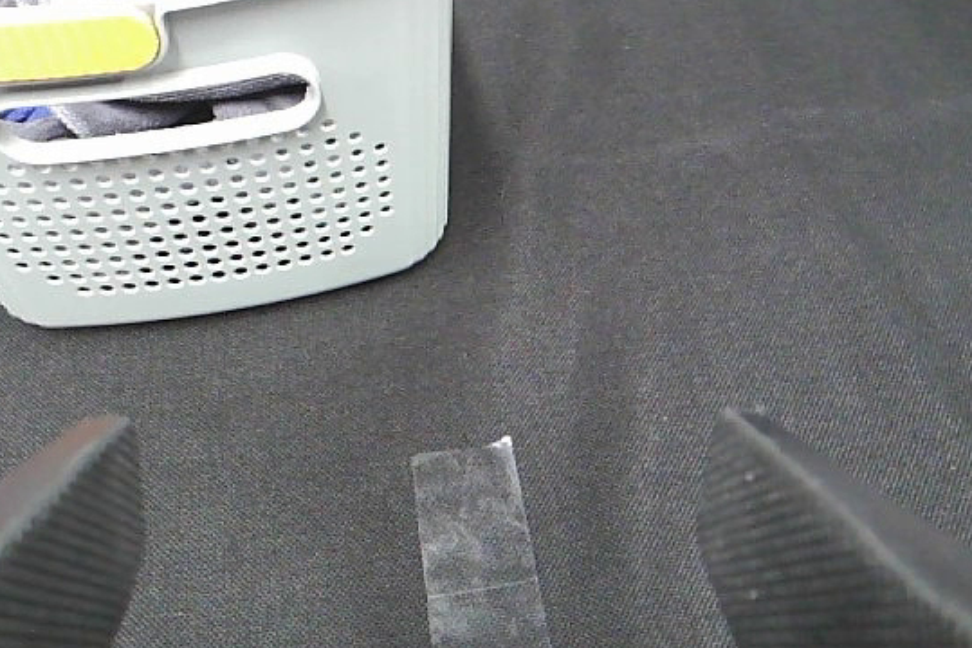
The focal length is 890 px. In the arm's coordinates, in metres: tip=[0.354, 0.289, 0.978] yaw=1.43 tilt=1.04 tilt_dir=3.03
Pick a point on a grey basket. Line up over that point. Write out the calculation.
Grey basket: pixel (206, 213)
Going straight down, the gripper lands: below the image
Error right in the image ≈ -0.098 m
Error up in the image ≈ 0.200 m
Image right, in the arm's axes = (cos(yaw), sin(yaw)) = (cos(1.43), sin(1.43)) = (0.140, 0.990)
Image up, in the arm's axes = (-sin(yaw), cos(yaw)) = (-0.990, 0.140)
Move = error right × image right + error up × image up = -0.098 × (0.140, 0.990) + 0.200 × (-0.990, 0.140) = (-0.212, -0.069) m
New position = tip + move = (0.354, 0.289) + (-0.212, -0.069) = (0.142, 0.220) m
Length of the move = √((-0.212)² + (-0.069)²) = 0.223 m
Lined up before the move (within 0.02 m)? 0.223 ≥ 0.02, so no
